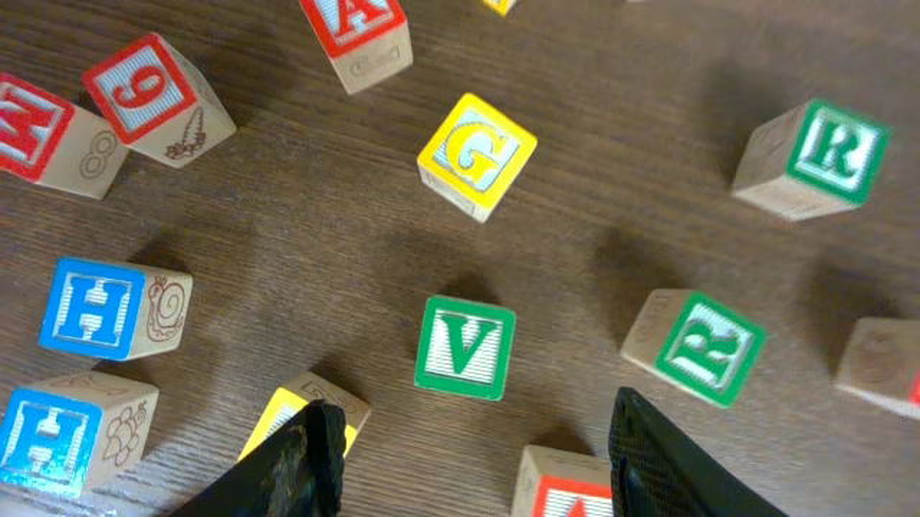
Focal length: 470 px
Find: distance between gripper tips and the pale block at pixel (151,92). Tell me briefly.
I estimate 153 mm.
Compute the distance from the fingertips to the red-framed block at pixel (62,151). Tell me briefly.
Something like 166 mm.
